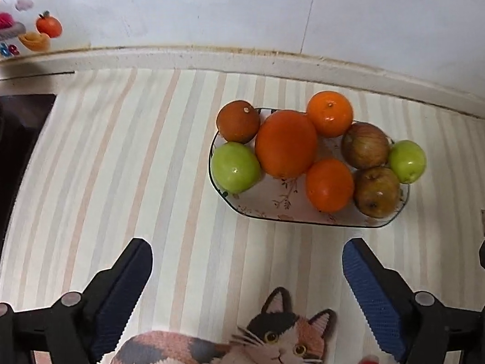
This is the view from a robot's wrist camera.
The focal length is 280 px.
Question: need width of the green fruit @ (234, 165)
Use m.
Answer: That'd be about 0.054m.

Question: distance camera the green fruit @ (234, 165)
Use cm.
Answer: Around 31.8cm.

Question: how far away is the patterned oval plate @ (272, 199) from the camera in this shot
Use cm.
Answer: Somewhere near 35.9cm.

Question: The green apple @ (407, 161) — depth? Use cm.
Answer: Its depth is about 31.7cm.

